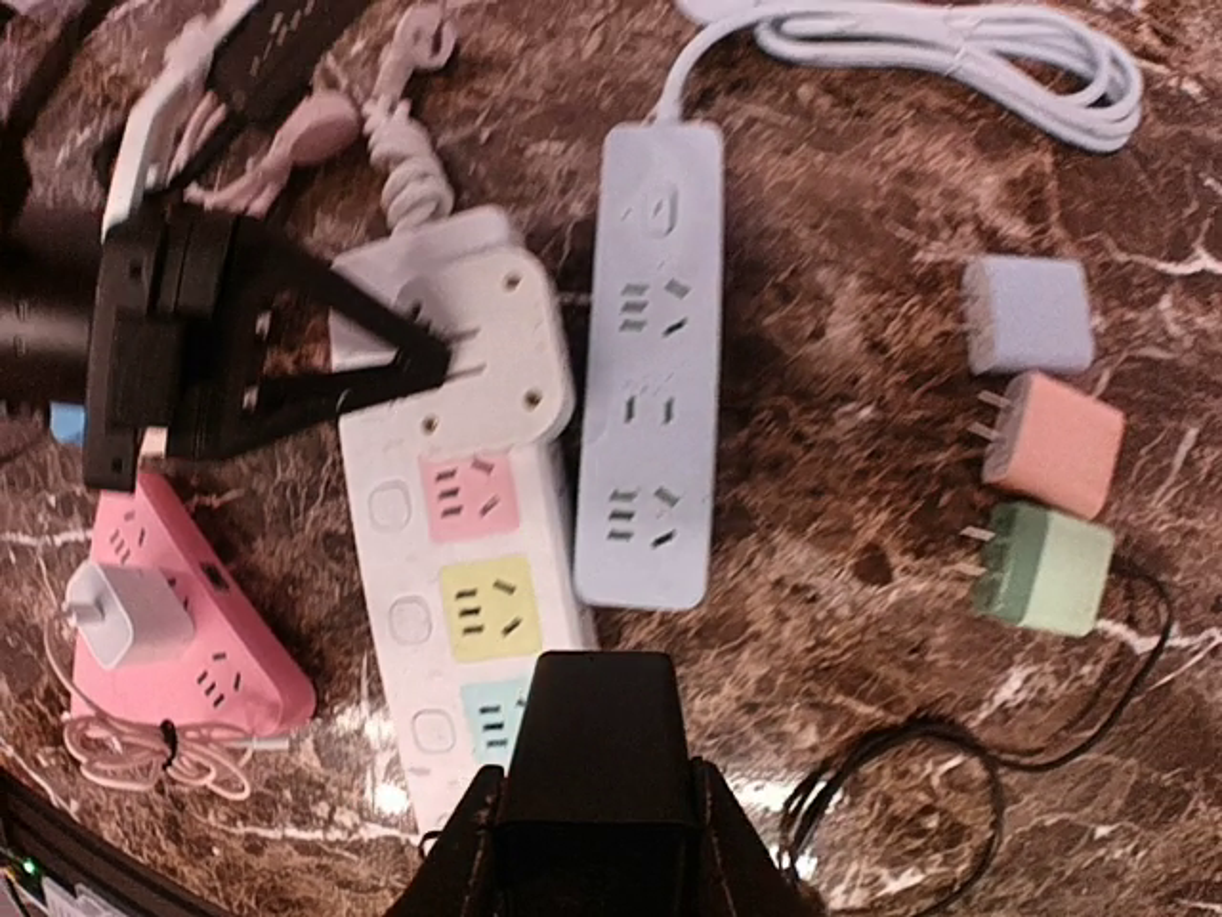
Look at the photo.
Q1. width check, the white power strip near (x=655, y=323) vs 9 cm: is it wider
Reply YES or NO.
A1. NO.

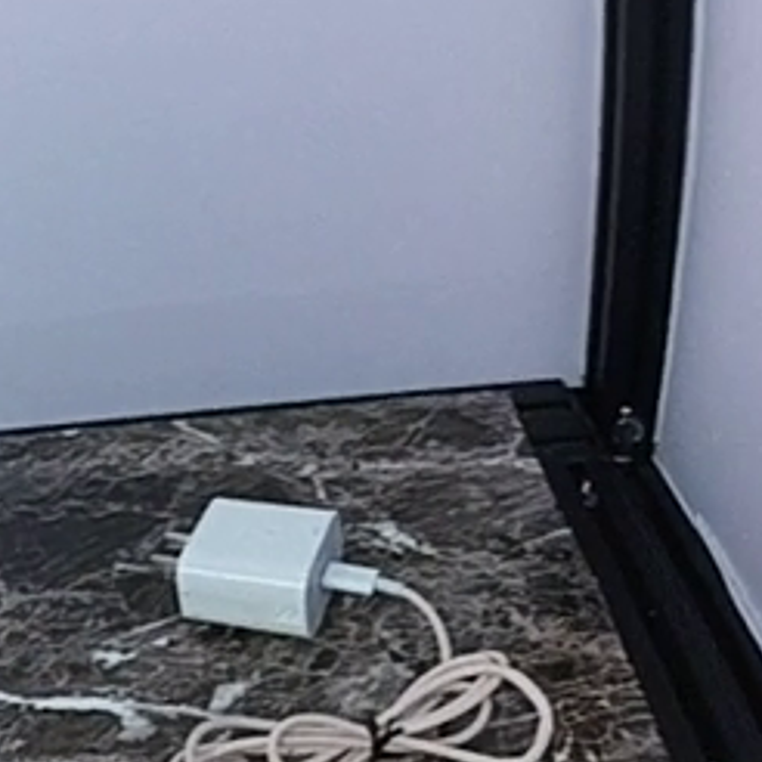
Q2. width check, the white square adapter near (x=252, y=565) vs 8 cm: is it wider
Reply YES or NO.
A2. NO.

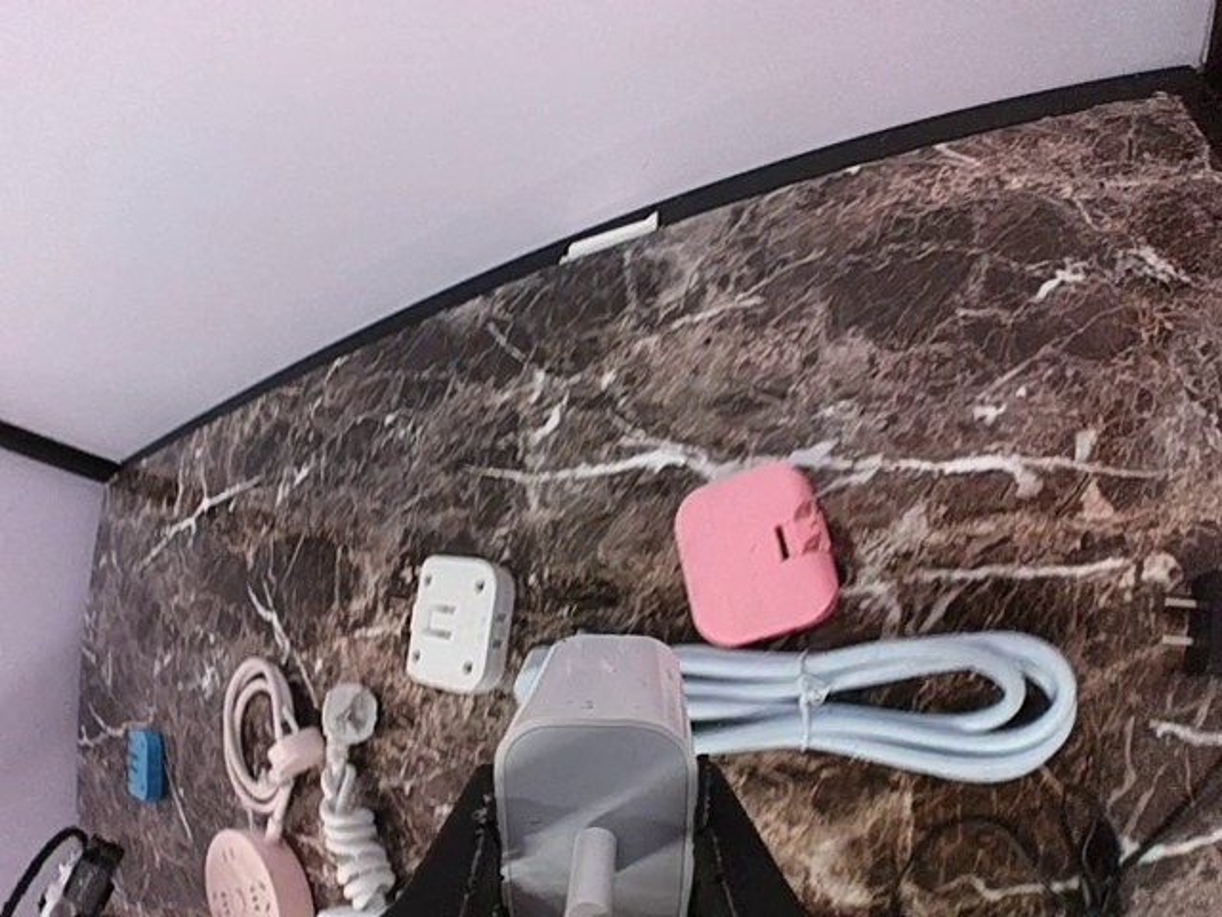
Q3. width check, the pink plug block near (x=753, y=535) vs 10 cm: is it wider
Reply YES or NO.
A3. NO.

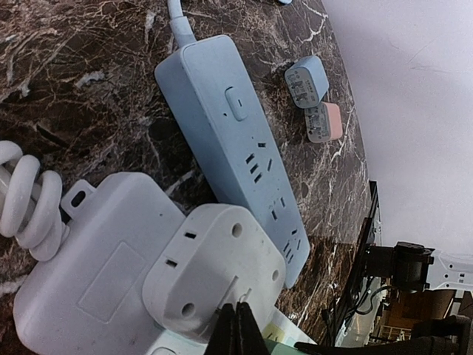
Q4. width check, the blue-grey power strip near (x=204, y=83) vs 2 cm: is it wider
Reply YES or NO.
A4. YES.

